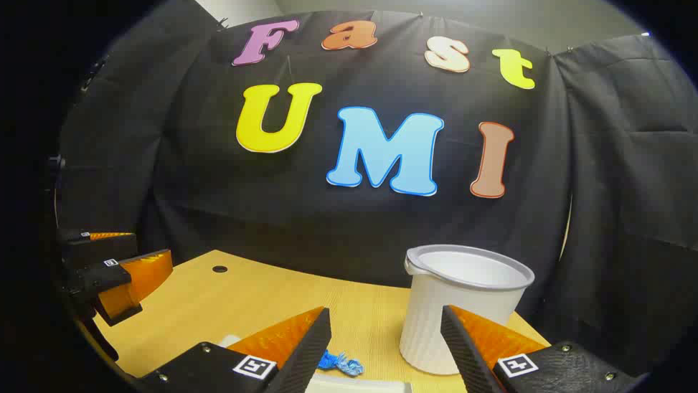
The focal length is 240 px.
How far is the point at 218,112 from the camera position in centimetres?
74.2

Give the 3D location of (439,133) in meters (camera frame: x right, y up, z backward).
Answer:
(0.282, 0.234, -0.672)

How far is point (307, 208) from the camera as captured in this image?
73.4cm

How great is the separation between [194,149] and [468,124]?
1.014 metres

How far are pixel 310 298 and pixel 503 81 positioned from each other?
106.9cm

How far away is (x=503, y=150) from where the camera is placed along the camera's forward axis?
2.128 feet

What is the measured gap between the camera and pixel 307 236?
74.1 centimetres

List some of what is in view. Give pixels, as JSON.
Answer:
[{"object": "blue trash", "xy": [341, 363]}]

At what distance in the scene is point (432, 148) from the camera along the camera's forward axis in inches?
26.66

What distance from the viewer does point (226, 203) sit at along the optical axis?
29.82 inches

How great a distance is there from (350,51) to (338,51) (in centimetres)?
4.2

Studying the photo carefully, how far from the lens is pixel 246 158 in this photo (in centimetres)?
73.8

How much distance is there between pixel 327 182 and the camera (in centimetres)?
72.1

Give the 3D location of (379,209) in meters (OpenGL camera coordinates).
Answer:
(0.096, -0.047, -0.710)

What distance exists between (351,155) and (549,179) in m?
0.722
